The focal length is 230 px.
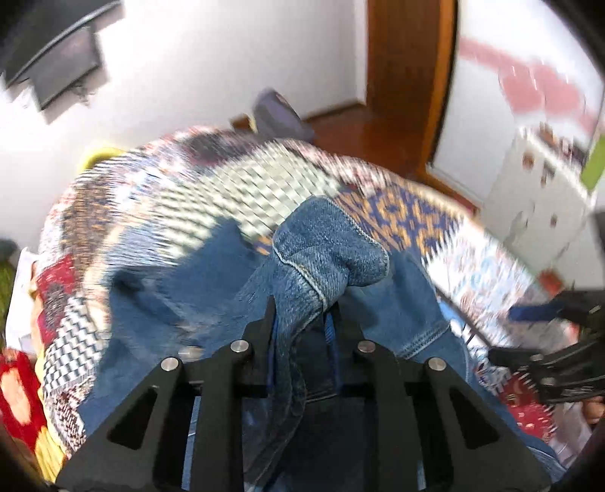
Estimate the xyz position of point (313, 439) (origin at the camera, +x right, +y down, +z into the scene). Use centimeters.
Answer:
(0.8, 14.8, 12.8)

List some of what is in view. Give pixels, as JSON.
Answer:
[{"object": "denim jacket", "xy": [329, 257]}]

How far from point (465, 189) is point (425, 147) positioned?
12.07 inches

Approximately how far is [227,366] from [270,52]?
1.70m

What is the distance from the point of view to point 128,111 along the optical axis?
842 millimetres

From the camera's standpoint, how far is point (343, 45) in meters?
1.38

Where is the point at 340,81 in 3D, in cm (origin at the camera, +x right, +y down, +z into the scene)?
(33.2, -141.2, 165.3)

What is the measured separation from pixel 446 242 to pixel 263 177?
0.978 feet

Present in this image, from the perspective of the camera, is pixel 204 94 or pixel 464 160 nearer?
pixel 464 160

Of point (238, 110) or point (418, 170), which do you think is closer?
point (418, 170)

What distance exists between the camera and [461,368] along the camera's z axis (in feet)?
0.50

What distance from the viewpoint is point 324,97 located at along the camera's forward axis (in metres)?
1.68

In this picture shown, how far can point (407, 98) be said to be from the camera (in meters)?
1.46

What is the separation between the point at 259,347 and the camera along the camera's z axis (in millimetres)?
80

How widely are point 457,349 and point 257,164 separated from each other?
41.1 cm

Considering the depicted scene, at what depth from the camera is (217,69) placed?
3.365ft

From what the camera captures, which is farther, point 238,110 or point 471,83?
point 238,110

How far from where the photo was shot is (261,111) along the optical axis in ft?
4.23
